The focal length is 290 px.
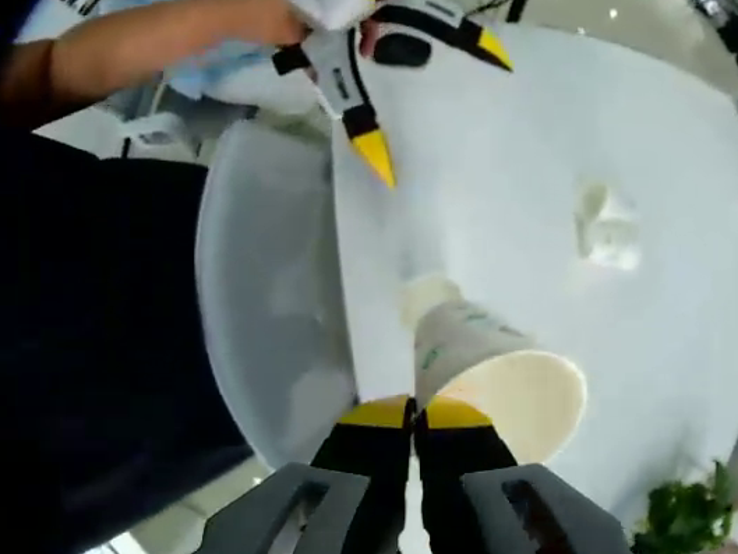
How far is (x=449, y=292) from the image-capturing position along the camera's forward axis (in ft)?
0.962

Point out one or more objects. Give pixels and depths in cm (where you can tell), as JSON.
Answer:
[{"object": "standing cup", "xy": [430, 302]}, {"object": "chair", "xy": [265, 289], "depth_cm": 34.1}, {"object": "patterned paper cup", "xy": [494, 380]}]

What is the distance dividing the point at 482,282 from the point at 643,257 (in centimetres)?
30.2

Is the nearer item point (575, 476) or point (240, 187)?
point (240, 187)

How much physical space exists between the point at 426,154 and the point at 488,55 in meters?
0.195

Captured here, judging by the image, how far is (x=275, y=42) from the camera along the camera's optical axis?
16.5cm

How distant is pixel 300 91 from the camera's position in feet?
2.043

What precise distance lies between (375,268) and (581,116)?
419 mm

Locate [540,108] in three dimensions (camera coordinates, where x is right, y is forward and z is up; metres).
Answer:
(0.260, 0.351, 0.267)

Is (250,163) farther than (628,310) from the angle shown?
No

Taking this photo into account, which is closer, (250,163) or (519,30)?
(250,163)

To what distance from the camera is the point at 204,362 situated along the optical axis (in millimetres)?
282

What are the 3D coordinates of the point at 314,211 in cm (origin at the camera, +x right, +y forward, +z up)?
(-7.8, 40.4, 9.1)

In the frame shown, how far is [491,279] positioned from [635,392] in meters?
0.370

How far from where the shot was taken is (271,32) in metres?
0.157

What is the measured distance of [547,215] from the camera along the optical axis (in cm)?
35.9

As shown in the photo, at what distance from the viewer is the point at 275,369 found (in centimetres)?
34.1

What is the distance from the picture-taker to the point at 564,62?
33.5 centimetres
